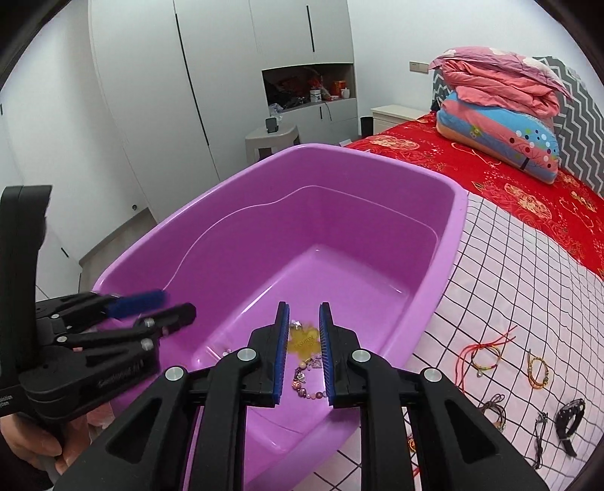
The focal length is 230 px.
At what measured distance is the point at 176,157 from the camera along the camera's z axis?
3.897 ft

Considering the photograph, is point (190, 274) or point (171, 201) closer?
point (190, 274)

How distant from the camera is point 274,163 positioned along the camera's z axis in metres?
0.295

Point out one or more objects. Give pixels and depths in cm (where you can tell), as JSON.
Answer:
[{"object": "checked cloth", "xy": [509, 272]}, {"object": "purple plastic tub", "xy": [457, 211], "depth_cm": 17.1}, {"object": "yellow flower charm", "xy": [307, 342]}, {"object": "bead chain", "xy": [305, 385]}]

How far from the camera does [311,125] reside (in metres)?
1.731

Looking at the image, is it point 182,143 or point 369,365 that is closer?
point 369,365

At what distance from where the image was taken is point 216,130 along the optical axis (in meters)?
1.259

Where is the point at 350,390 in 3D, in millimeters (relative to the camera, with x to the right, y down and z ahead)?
(15, 43, 65)

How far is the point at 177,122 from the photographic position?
1.060 meters

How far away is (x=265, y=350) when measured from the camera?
78mm

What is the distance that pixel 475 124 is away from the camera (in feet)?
2.111

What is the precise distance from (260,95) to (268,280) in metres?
1.503

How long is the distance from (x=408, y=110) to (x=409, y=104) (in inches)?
6.07

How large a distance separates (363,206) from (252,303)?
221mm

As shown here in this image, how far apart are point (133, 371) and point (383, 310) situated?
314 millimetres

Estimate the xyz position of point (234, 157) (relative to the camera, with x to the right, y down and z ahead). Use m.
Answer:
(-0.480, -0.698, 1.459)

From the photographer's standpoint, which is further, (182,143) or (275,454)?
(182,143)

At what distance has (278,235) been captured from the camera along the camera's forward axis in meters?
0.352
